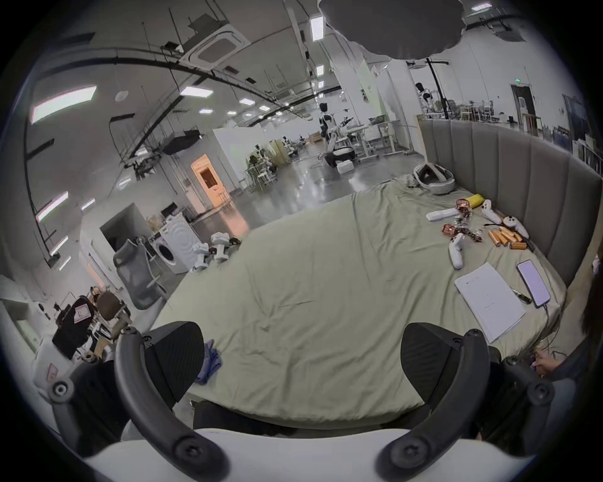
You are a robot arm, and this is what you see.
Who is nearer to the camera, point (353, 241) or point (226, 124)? point (353, 241)
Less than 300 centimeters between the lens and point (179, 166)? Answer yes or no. No.
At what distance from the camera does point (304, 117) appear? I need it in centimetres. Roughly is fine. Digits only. 584
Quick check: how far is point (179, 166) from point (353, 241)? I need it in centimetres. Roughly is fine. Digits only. 809
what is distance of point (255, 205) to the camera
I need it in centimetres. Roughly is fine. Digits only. 429
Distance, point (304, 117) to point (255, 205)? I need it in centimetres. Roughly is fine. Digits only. 437
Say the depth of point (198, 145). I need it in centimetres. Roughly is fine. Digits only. 582
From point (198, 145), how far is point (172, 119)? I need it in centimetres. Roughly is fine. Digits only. 162
